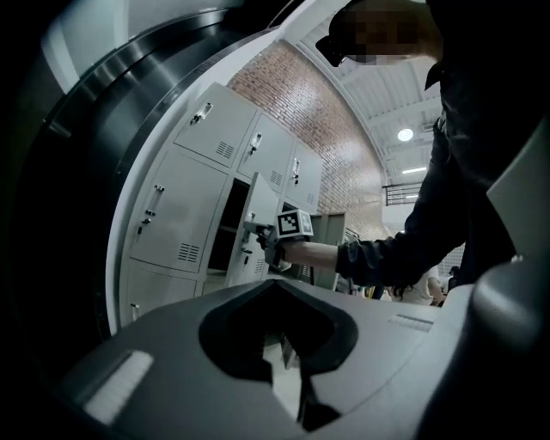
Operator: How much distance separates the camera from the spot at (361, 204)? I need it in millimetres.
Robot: 2553 mm
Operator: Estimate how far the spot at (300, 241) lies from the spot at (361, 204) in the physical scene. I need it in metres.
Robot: 2.889 m
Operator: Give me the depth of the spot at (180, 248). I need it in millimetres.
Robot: 409 mm
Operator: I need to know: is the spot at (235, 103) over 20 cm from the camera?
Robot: yes
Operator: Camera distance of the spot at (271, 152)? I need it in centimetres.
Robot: 65.9 cm
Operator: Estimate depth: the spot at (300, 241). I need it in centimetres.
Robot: 34.5 cm
